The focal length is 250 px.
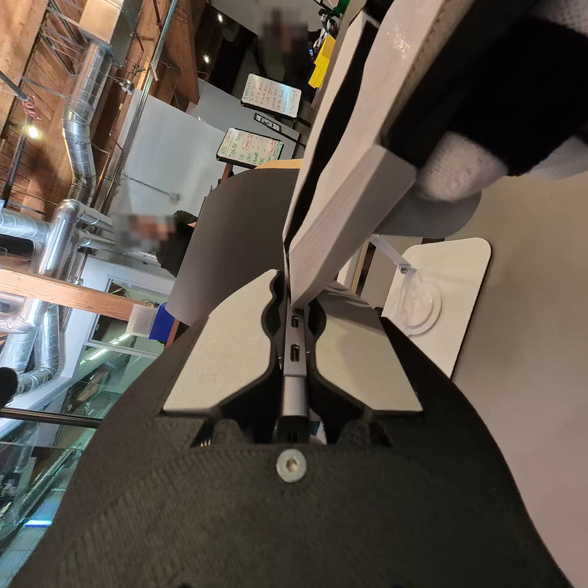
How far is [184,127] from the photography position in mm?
4067

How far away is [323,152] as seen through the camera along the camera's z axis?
0.306 feet

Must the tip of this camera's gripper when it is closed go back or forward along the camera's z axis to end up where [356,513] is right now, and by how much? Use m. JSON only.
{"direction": "back", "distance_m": 0.100}

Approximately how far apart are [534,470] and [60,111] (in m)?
4.919

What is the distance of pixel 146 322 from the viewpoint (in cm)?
142.4

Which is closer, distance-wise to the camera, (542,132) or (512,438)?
(542,132)

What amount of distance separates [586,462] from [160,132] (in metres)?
5.244

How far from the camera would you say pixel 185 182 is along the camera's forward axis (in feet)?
13.478

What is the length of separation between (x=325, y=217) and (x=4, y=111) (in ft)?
11.405

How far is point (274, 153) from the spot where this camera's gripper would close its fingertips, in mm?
1454

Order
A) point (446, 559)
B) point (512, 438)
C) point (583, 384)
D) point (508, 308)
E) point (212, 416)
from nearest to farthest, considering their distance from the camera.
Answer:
point (446, 559)
point (212, 416)
point (583, 384)
point (512, 438)
point (508, 308)

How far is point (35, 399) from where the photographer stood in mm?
2721

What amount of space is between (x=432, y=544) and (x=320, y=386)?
36 mm

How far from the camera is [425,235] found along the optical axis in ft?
0.292

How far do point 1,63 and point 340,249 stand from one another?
3543 millimetres

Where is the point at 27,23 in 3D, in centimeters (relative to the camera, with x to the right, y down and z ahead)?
(-219.1, -222.9, 203.0)

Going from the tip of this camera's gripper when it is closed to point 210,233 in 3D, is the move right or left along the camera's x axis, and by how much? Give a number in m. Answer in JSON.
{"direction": "left", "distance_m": 0.162}

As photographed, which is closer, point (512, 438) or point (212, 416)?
point (212, 416)

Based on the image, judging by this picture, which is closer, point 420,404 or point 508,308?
point 420,404

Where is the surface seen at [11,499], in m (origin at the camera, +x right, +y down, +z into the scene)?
(-3.897, 2.828, 3.403)

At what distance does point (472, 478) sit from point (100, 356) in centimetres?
512.7

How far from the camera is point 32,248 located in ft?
9.011

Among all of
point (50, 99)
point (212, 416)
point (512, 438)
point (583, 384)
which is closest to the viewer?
point (212, 416)

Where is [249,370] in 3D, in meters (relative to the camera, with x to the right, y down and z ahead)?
(-0.013, 0.023, 0.073)

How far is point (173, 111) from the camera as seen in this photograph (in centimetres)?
401.6

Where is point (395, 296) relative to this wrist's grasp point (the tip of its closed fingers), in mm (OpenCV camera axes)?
(187, 15, 311)

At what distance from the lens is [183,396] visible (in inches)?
2.58
